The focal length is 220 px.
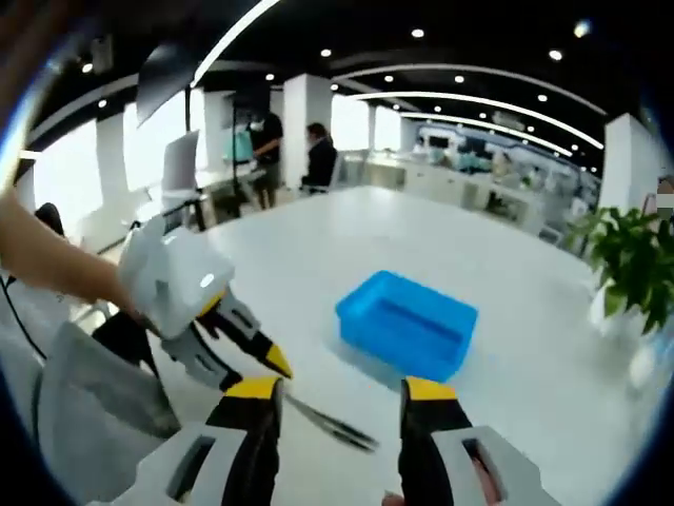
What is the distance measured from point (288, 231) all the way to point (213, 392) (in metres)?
0.484

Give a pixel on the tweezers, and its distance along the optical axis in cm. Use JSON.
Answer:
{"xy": [329, 423], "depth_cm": 19.3}

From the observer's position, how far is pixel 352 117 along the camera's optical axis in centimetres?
431.9

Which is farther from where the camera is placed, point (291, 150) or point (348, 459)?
point (291, 150)

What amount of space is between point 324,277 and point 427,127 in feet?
19.463

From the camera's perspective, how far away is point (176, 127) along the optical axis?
7.554 ft

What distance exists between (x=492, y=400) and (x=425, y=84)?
5.002 m

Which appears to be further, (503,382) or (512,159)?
(512,159)

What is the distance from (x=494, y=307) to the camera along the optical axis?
1.122 feet

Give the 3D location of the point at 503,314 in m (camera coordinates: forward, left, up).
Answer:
(0.323, -0.303, -0.087)

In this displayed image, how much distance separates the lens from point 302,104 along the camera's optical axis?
2881 mm

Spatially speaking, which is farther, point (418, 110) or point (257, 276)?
point (418, 110)

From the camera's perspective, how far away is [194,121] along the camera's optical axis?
259.6 cm

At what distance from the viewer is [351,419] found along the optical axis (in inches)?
7.78

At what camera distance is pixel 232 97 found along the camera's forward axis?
3.979 ft

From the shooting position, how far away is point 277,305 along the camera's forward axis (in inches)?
13.92

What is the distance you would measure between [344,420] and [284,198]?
3556 mm

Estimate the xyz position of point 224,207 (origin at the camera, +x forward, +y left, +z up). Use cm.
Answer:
(216.5, 127.0, 66.9)
